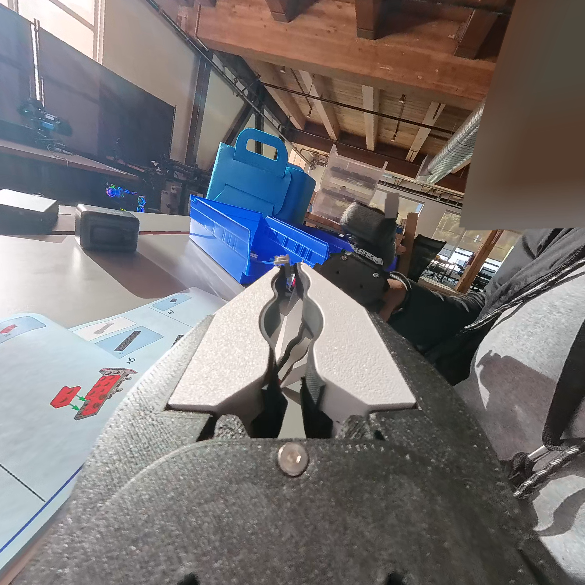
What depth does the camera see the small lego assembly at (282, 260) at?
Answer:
13.8 cm
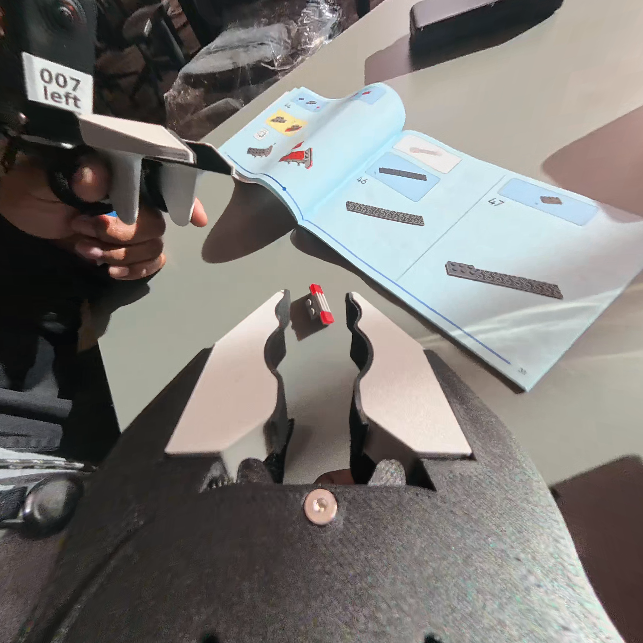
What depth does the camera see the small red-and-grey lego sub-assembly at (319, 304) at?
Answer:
18.5 cm
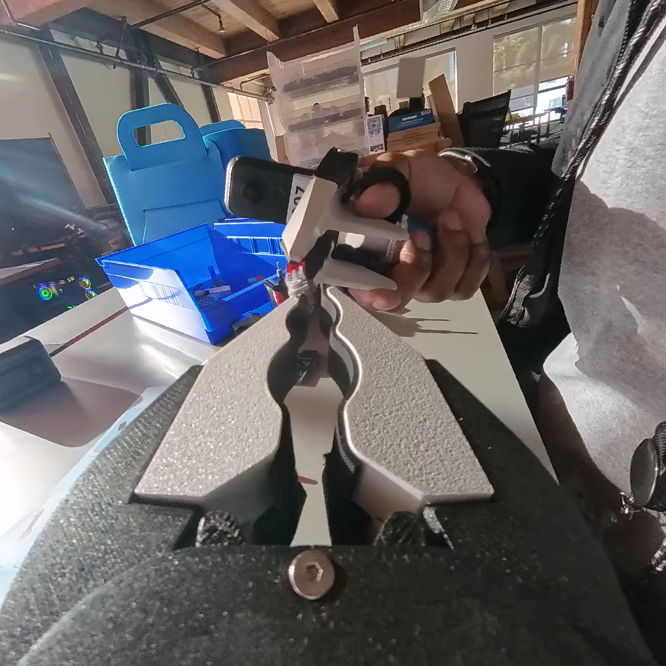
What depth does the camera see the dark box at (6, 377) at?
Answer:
36.7 cm
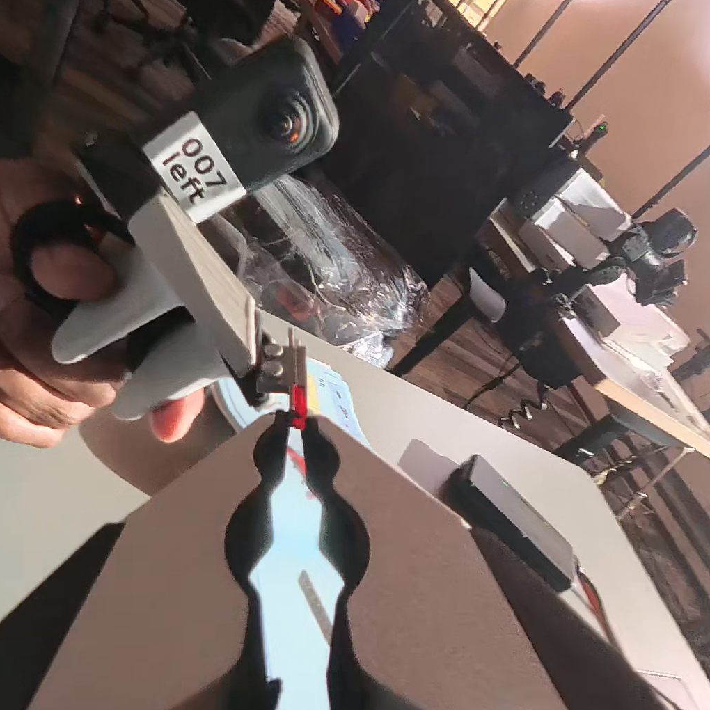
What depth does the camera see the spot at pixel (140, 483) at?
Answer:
26.4 cm
